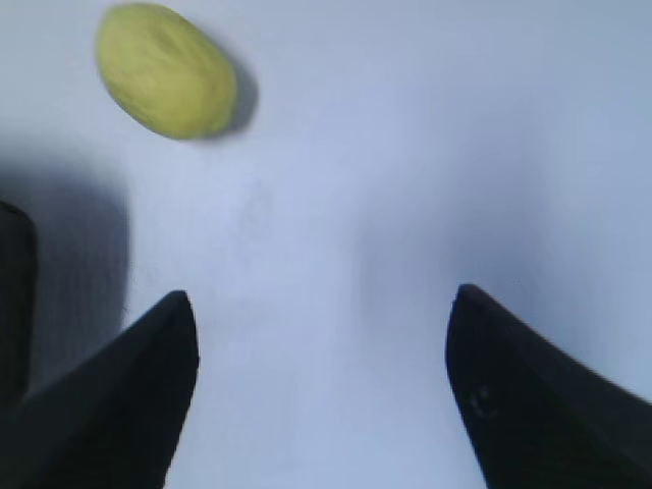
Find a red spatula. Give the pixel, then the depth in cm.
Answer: I can't answer that: there isn't a red spatula in the photo.
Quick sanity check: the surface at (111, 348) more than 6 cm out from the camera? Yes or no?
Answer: yes
